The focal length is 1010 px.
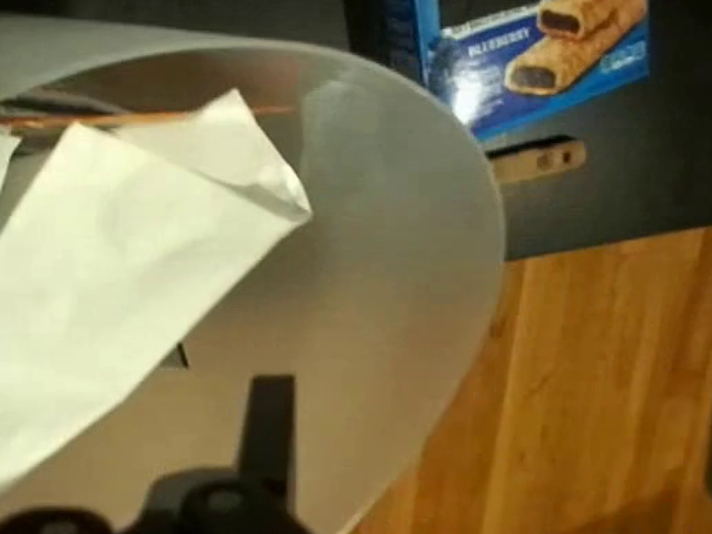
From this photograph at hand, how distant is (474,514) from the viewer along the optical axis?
7.320 feet

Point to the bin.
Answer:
[422,238]

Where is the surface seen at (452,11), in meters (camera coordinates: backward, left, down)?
(-0.643, -0.060, -0.160)

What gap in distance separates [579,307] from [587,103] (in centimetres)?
142.5

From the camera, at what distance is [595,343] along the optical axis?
2244 millimetres

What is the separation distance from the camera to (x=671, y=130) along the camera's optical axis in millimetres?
862

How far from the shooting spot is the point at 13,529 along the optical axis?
11.1cm

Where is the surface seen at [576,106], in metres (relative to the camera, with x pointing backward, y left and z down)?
(-0.787, -0.169, -0.123)

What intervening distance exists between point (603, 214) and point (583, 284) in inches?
52.12

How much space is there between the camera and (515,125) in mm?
710

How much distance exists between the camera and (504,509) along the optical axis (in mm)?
2289

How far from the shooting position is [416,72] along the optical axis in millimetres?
652

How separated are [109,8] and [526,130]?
33.9 cm

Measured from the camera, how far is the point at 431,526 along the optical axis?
2170 millimetres

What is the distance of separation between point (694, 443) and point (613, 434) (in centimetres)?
34.7

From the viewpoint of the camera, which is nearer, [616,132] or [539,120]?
[539,120]

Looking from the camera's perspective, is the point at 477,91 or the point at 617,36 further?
the point at 617,36

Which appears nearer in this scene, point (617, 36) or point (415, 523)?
point (617, 36)
